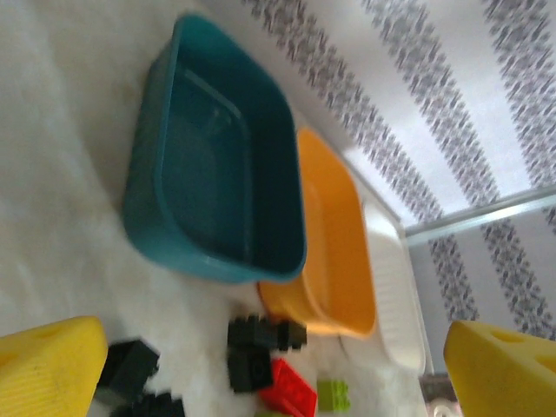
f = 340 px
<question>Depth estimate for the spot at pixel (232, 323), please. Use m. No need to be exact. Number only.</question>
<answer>0.30</answer>
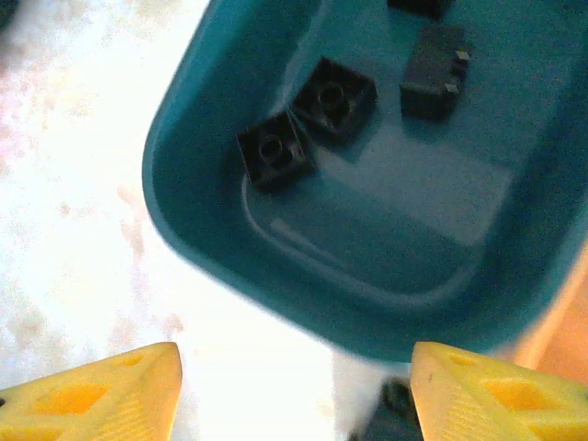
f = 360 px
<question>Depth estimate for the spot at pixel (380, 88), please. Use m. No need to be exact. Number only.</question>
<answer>0.19</answer>
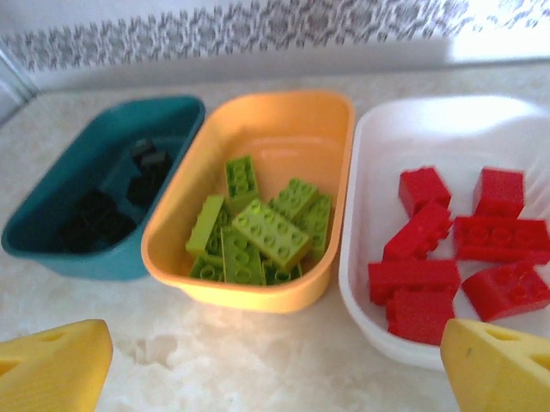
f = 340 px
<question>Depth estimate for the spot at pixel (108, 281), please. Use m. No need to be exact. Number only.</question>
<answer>0.34</answer>
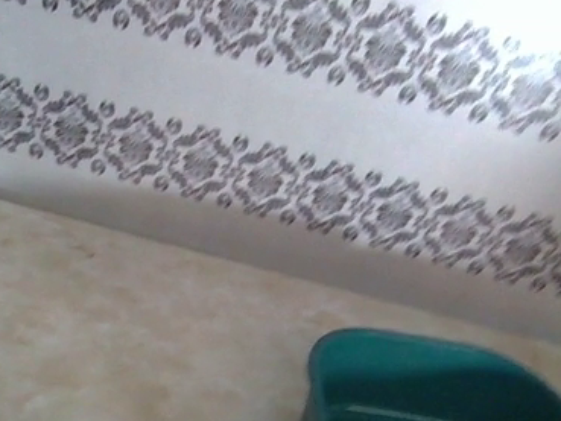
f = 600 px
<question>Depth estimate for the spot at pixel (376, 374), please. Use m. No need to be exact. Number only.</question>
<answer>0.40</answer>
